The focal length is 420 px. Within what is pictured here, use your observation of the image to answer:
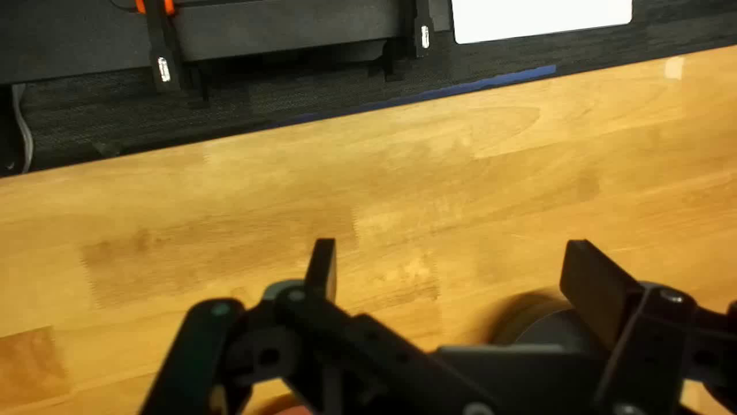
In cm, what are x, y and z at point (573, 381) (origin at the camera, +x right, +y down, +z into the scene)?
(4.2, 3.5, 8.6)

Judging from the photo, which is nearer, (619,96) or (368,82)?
(619,96)

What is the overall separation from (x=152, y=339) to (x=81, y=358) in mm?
70

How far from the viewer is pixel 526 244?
0.50 metres

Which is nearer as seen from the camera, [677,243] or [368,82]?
[677,243]

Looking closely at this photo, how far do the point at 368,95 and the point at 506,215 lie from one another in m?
0.93

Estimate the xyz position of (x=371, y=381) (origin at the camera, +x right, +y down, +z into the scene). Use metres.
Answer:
(0.000, 0.034, 0.082)

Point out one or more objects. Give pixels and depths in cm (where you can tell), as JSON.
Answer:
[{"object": "black bowl", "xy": [552, 332], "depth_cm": 50.5}, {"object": "pink bowl", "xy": [293, 410]}]

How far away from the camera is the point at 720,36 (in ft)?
4.99

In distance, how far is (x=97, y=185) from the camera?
403 mm

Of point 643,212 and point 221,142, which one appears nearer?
point 221,142

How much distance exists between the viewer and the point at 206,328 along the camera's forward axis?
0.10m

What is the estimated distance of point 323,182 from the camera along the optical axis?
44.2 cm

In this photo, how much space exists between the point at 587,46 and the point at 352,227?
1370 mm

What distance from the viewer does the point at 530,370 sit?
90mm

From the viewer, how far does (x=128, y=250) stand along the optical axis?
0.42 meters

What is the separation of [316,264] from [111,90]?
1.31 metres

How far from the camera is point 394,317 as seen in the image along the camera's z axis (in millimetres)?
490
